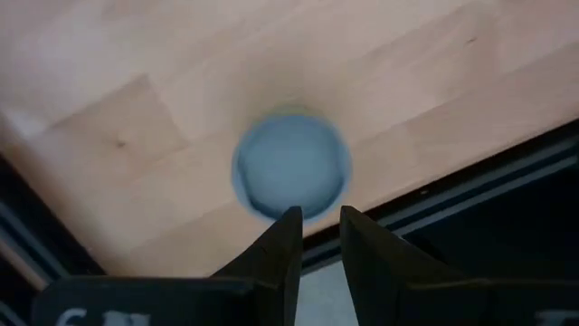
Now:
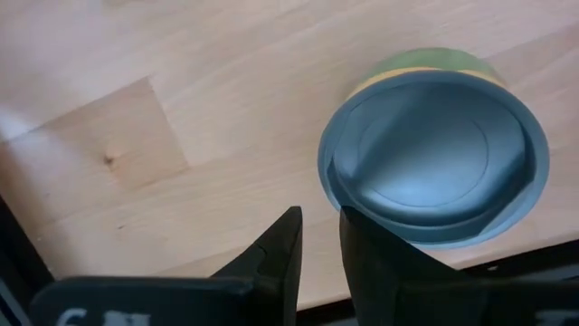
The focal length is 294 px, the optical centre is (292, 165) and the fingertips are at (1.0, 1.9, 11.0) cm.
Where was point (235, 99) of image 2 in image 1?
[211, 90]
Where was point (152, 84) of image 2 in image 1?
[150, 80]
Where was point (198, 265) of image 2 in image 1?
[200, 222]
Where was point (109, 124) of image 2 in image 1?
[118, 115]
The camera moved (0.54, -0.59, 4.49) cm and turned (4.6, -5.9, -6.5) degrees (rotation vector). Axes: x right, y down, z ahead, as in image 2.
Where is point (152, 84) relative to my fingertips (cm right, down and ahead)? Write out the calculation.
Match in image 1: (150, 80)
Lens distortion: small
Corrected for the turn = (150, 80) rotated by (-4.6, 5.9, 6.5) degrees = (197, 95)
Parallax in x = 197 − 152 = 45 px
Pixels from centre = 197 − 292 = -95 px
Depth = (focal length × move right − pixels from centre × move ahead) / parallax = (294 × 0.54 − (-95) × 4.49) / 45 = (158.76 − (-426.55)) / 45 = 585.31 / 45 = 13.0 cm
Right of the camera = (x − centre x) × depth / focal length = (152 − 292) × 13.0 / 294 = -6.2 cm
Down from the camera = (y − centre y) × depth / focal length = (84 − 165) × 13.0 / 294 = -3.6 cm
From the fingertips = (right, down, depth) − fingertips = (-6.2, -3.6, 13.0) − (1.0, 1.9, 11.0) = (-7.2, -5.5, 2.0) cm
Would the fingertips close on that exact spot? no
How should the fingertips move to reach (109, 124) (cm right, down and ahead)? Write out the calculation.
Match in image 1: (118, 115)
Lens distortion: small
Corrected for the turn = (118, 115) rotated by (-4.6, 5.9, 6.5) degrees = (163, 124)
Parallax in x = 163 − 109 = 54 px
Pixels from centre = 163 − 292 = -129 px
Depth = (focal length × move right − pixels from centre × move ahead) / parallax = (294 × 0.54 − (-129) × 4.49) / 54 = (158.76 − (-579.21)) / 54 = 737.97 / 54 = 13.7 cm
Right of the camera = (x − centre x) × depth / focal length = (109 − 292) × 13.7 / 294 = -8.5 cm
Down from the camera = (y − centre y) × depth / focal length = (124 − 165) × 13.7 / 294 = -1.9 cm
From the fingertips = (right, down, depth) − fingertips = (-8.5, -1.9, 13.7) − (1.0, 1.9, 11.0) = (-9.5, -3.8, 2.7) cm
Would the fingertips close on that exact spot? no
